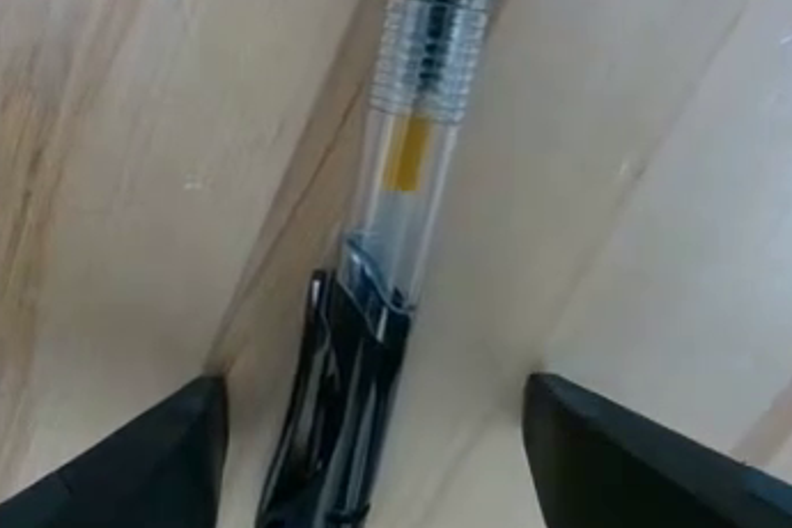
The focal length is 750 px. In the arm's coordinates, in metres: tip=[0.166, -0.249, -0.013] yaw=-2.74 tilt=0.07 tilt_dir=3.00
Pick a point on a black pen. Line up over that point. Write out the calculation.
Black pen: pixel (373, 297)
Where the gripper would land: (367, 410)
Offset right in the picture ≈ -0.002 m
Offset up in the picture ≈ 0.024 m
Picture right, in the arm's axes = (cos(yaw), sin(yaw)) = (cos(-2.74), sin(-2.74)) = (-0.920, -0.391)
Picture up, in the arm's axes = (-sin(yaw), cos(yaw)) = (0.391, -0.920)
Move = offset right × picture right + offset up × picture up = -0.002 × (-0.920, -0.391) + 0.024 × (0.391, -0.920) = (0.011, -0.021) m
New position = tip + move = (0.166, -0.249) + (0.011, -0.021) = (0.177, -0.270) m
Distance to move = √(0.011² + (-0.021)²) = 0.024 m
Lined up before the move (within 0.02 m)? 0.024 ≥ 0.02, so no
